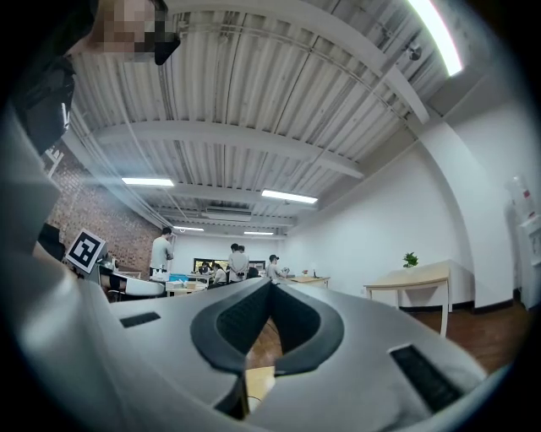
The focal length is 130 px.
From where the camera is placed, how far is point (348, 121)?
1.418 metres

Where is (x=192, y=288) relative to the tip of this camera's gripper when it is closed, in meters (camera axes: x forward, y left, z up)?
(1.354, 1.100, -0.986)

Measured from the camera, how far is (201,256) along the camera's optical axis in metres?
4.550

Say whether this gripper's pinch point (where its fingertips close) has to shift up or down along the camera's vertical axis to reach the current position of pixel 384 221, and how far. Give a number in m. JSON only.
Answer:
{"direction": "down", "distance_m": 0.090}

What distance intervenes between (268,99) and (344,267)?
3.454m

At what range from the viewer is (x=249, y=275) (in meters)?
2.415

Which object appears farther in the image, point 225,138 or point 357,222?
point 357,222

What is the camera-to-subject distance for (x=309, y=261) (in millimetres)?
3884

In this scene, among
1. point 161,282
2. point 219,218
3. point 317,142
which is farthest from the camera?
point 219,218

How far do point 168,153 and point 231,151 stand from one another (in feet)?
4.072

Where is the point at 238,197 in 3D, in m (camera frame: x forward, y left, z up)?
(3.064, 0.814, 0.387)

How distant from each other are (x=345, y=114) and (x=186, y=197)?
420.1 centimetres

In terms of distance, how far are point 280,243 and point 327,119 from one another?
15.896 ft

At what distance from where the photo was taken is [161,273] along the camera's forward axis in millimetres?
1534

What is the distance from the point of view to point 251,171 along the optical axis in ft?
8.519

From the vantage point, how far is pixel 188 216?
3901mm

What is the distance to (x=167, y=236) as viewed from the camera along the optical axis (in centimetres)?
203.4

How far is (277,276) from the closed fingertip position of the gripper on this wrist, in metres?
2.832

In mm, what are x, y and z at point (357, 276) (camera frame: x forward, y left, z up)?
(2239, -1811, -1327)

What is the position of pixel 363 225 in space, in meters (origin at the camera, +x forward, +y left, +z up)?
(2.297, -1.867, -0.250)

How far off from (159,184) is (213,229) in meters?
3.266

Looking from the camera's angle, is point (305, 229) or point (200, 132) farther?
point (305, 229)

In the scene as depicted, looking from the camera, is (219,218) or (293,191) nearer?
(293,191)

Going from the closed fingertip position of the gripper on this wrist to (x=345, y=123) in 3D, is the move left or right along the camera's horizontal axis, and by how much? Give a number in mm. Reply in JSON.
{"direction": "right", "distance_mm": 1113}

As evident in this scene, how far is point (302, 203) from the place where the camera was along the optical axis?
139.15 inches

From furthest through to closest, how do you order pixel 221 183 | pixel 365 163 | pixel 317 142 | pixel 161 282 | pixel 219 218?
pixel 219 218 > pixel 221 183 > pixel 365 163 > pixel 317 142 > pixel 161 282

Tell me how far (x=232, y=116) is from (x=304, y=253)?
13.750ft
